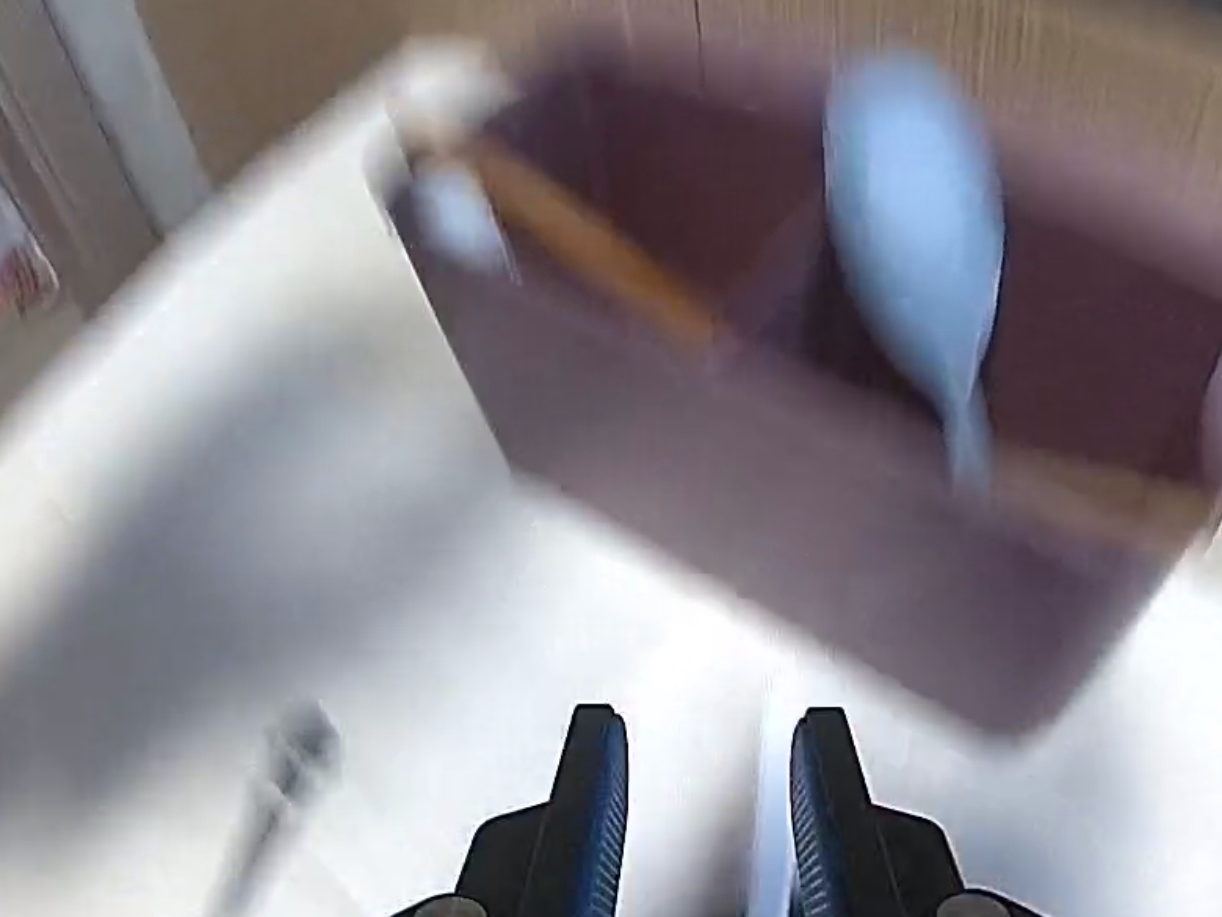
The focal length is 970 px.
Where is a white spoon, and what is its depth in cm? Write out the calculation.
Position in the image: (915, 209)
Edge pixels: (845, 276), (1001, 264)
Size in the image = √((1001 − 845)² + (276 − 264)²) = 156 px
Real size ≈ 3.2 cm
Distance = focal length × real size ÷ size in the image = 970 × 3.2 ÷ 156 = 19.9 cm
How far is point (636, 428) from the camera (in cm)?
19.8
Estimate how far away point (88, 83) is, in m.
0.564
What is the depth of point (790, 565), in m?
0.204
